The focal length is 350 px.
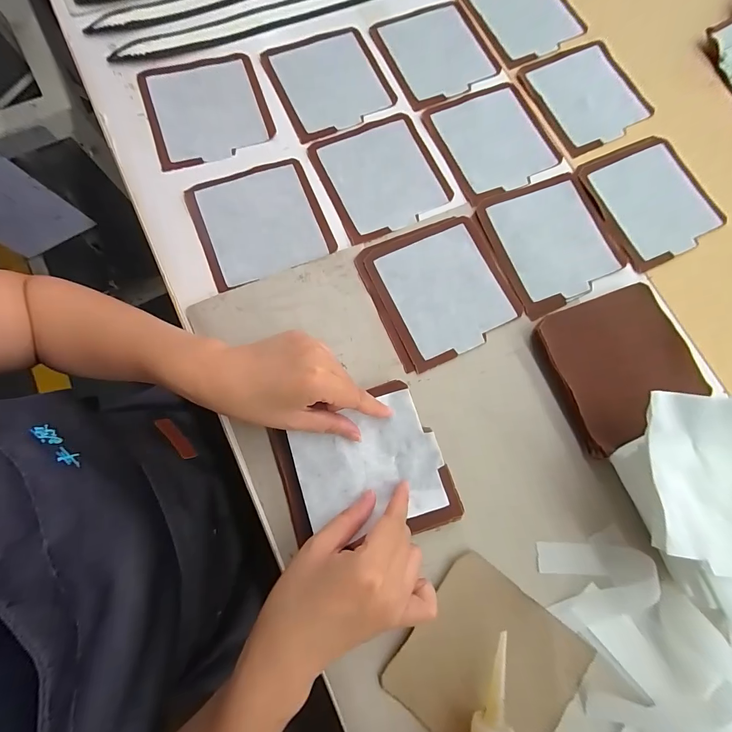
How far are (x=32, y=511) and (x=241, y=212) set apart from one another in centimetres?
30.1

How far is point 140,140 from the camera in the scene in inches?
14.43

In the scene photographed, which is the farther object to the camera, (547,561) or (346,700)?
(547,561)

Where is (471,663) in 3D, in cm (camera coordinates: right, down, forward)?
(8.2, 23.2, 27.0)

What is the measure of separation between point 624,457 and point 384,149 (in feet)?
1.260

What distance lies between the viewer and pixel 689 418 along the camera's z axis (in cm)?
26.1

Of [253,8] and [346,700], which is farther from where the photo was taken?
[253,8]

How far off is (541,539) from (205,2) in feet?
2.255

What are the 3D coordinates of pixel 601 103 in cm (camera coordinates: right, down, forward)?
(26.9, -30.0, 39.5)

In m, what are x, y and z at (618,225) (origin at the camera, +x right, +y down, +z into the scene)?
(0.273, -0.151, 0.373)

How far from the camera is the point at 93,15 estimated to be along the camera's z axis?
0.387m

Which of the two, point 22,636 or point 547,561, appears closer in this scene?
point 22,636

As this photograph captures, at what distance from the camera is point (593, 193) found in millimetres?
379

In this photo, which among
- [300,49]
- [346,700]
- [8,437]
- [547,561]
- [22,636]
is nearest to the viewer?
[22,636]

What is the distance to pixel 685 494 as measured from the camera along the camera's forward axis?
0.831ft

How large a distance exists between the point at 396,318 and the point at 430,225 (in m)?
0.109

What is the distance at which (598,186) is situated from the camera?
0.381 meters

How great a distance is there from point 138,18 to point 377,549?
1.980 feet

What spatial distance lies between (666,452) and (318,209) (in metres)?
0.378

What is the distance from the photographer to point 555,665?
0.915ft

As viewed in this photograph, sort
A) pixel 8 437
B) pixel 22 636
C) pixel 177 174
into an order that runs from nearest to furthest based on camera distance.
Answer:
pixel 22 636, pixel 8 437, pixel 177 174

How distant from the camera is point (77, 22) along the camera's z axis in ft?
1.272

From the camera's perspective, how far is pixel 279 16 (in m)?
0.415
